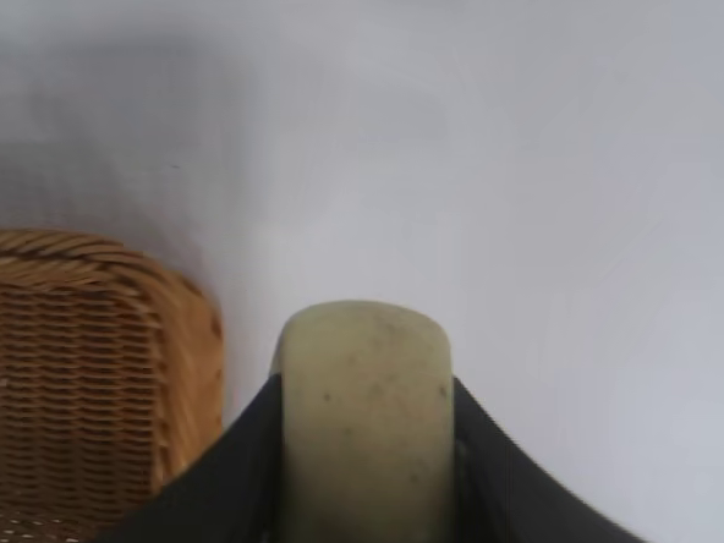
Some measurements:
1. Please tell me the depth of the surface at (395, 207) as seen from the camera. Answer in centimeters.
28.8cm.
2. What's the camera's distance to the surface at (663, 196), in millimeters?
265mm.
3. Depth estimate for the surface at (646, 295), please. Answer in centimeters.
27.1cm.
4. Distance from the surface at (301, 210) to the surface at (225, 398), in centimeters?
10.1cm.
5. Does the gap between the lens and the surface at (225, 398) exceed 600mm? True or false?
False.
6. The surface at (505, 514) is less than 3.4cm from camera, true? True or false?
False.
